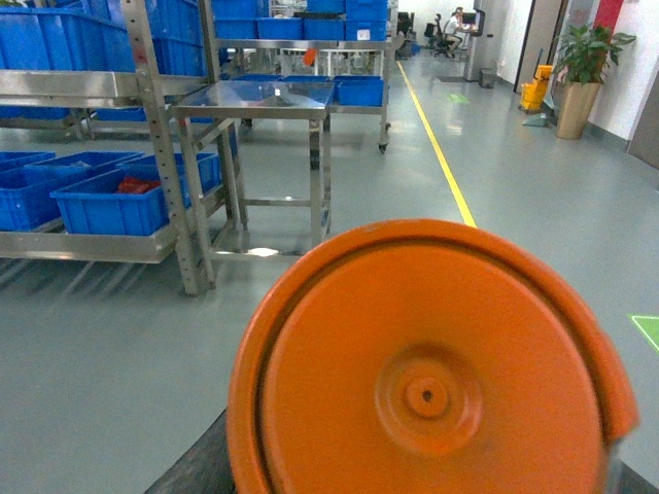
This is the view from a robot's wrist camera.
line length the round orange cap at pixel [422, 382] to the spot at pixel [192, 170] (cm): 161
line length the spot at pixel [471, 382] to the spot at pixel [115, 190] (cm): 203
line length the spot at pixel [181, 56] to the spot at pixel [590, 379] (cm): 199
